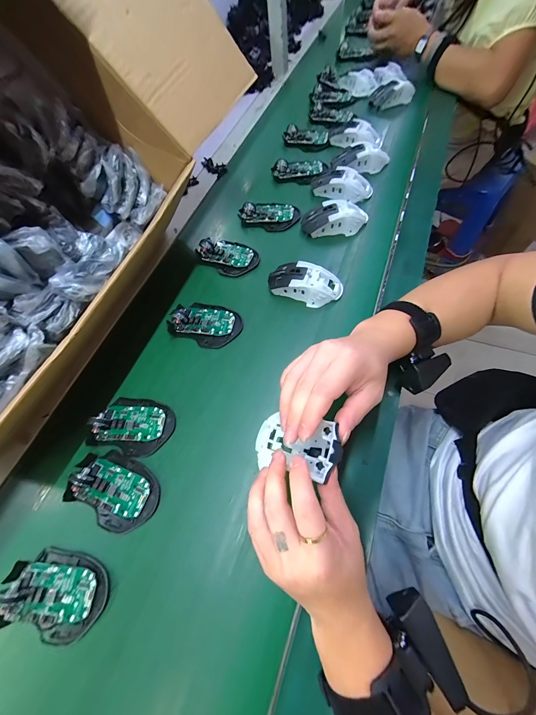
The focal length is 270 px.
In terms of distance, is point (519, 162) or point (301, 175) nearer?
point (301, 175)

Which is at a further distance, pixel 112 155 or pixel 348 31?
pixel 348 31

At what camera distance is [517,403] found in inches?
16.52

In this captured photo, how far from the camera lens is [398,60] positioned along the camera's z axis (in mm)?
652

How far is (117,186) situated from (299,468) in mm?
463

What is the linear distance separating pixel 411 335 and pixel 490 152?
37.37 inches

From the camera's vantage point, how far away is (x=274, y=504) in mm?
224

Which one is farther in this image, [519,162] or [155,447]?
[519,162]

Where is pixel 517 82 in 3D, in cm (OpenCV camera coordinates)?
(60.5, -66.7, 64.4)

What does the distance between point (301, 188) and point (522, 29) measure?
0.53 metres

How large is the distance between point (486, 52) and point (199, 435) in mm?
925

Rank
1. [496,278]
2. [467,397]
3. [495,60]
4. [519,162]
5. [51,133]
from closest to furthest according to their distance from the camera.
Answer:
1. [496,278]
2. [51,133]
3. [467,397]
4. [495,60]
5. [519,162]

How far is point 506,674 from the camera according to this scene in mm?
304

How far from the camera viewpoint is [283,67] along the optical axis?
78.7 cm

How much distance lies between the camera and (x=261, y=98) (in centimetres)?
72.8

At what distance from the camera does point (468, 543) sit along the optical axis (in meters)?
0.34

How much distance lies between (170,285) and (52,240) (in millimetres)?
211

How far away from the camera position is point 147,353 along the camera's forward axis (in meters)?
0.42

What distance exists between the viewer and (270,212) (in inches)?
19.99

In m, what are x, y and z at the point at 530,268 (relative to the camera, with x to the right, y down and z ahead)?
(0.291, -0.099, 0.295)

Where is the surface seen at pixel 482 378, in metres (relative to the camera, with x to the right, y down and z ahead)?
(0.368, 0.037, 0.455)

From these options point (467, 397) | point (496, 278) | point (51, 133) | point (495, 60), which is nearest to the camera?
point (496, 278)
